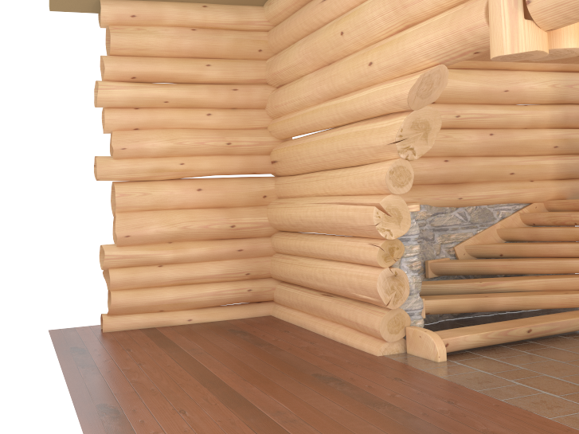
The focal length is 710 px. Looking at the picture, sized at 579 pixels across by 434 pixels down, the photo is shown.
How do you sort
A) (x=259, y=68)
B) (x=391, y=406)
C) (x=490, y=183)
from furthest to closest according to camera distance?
(x=259, y=68)
(x=490, y=183)
(x=391, y=406)

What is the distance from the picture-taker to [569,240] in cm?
888

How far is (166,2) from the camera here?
30.9 ft

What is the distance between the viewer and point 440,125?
6.98 metres

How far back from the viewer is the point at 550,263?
8522mm

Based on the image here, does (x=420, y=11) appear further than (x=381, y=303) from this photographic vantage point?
No

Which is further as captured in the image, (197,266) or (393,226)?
(197,266)

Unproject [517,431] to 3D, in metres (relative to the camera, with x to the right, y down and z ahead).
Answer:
(1.52, 1.43, 4.84)

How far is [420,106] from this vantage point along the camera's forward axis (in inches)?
263

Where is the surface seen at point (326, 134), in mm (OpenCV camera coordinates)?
(444, -985, 8376)

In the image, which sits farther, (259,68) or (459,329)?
(259,68)

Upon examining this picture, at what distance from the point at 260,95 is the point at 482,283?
3943mm

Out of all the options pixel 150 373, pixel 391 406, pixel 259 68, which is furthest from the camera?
pixel 259 68

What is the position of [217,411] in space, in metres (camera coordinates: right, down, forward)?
(-0.57, 1.51, 5.56)

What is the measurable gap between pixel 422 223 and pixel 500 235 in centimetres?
120

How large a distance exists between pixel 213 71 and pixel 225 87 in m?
0.28

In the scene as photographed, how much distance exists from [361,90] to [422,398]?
3301 millimetres

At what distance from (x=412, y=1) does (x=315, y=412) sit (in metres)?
3.68

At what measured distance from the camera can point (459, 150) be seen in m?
8.98

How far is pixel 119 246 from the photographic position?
930 centimetres

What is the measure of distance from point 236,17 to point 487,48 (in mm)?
4933

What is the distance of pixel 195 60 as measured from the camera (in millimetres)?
9583

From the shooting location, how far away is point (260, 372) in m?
6.76
